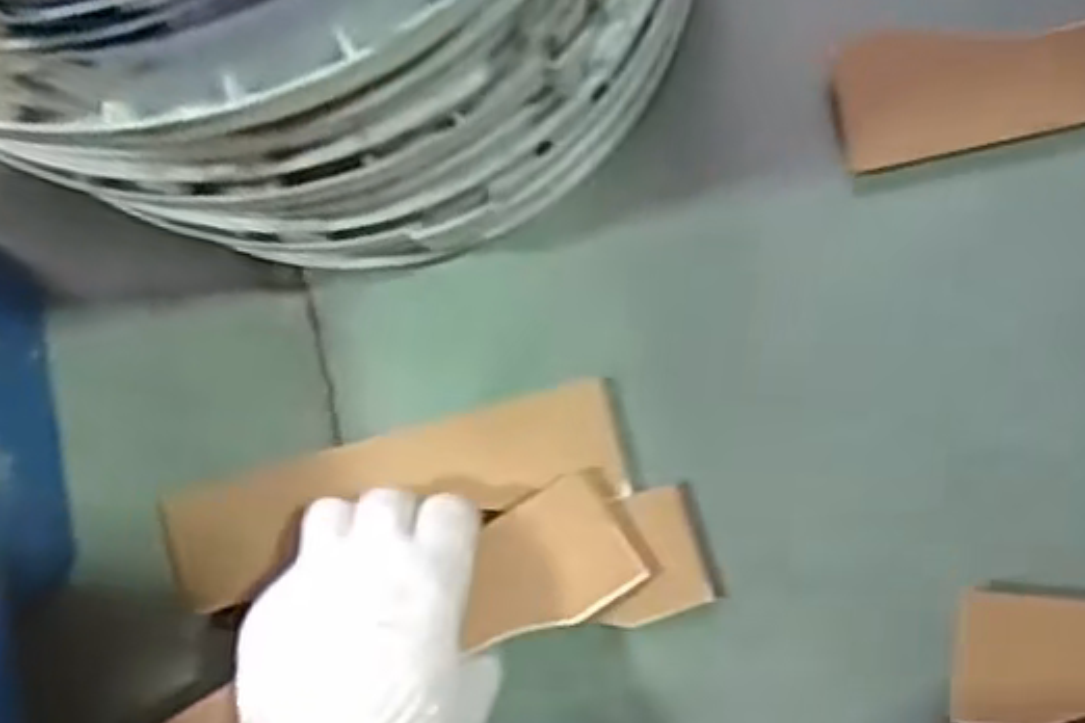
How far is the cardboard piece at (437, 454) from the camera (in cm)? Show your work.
Edge pixels: (168, 558), (621, 428)
Real span ≈ 20.0 cm
Apparent span = √((621 - 168)² + (558 - 428)²) = 471 px
Focal length ≈ 1280 px
Depth = focal length · real span / apparent span = 1280 · 20.0 / 471 = 54.4 cm
